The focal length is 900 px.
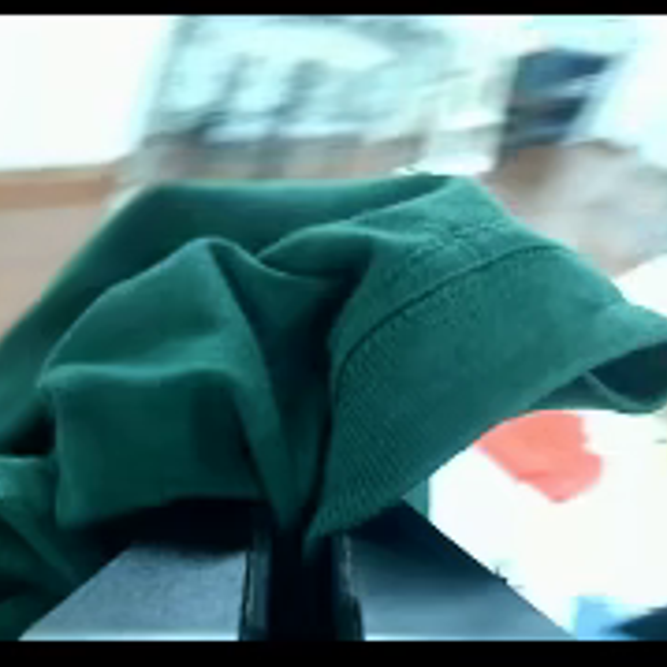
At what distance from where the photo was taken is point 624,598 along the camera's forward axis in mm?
1218

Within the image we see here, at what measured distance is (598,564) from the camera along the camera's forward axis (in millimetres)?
1262

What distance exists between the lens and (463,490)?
1286 millimetres

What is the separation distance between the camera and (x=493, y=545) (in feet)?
3.973

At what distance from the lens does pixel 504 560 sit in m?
1.195
